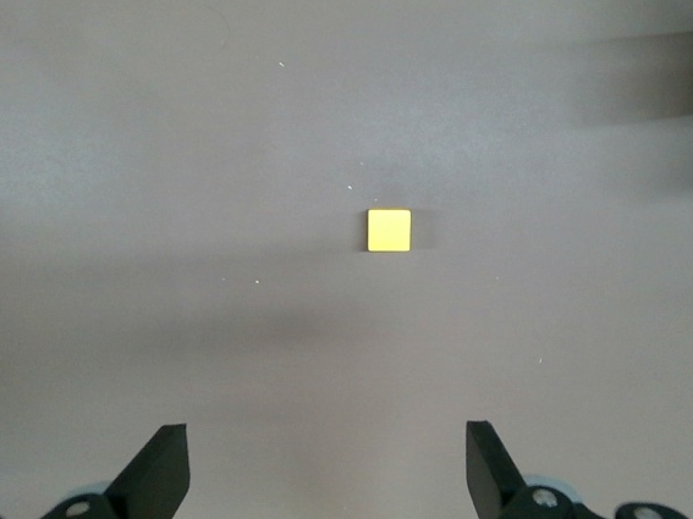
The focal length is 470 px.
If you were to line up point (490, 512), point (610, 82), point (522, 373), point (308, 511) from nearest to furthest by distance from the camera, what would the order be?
point (490, 512) < point (610, 82) < point (522, 373) < point (308, 511)

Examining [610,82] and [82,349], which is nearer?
[610,82]

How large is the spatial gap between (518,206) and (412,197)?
13.6 cm

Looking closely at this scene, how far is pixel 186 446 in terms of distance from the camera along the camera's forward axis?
6.33 inches

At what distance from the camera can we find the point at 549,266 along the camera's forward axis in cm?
60.4

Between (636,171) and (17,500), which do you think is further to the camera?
(17,500)

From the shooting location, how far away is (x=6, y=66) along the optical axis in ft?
1.96

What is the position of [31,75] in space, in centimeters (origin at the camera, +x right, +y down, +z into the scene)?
(-39.4, -23.1, 59.7)

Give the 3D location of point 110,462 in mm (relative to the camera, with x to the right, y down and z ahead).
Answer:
(-335, 289, 676)

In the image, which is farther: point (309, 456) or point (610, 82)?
point (309, 456)

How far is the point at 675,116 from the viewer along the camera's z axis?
0.57m

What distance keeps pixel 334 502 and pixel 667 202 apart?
603mm

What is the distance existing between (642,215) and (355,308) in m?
0.39

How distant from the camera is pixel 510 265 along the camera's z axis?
0.61 meters

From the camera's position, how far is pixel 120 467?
676 mm

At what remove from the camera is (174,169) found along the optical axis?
607 millimetres

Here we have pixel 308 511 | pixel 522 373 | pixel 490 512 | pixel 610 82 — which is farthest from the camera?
pixel 308 511

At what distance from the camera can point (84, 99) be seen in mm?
599

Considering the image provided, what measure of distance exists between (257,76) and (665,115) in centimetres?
50.6

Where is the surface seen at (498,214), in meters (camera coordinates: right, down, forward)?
(0.193, -0.058, 0.597)

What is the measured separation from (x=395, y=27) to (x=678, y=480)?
2.358 feet

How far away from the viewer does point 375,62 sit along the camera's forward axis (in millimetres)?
575

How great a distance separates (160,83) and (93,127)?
104 millimetres
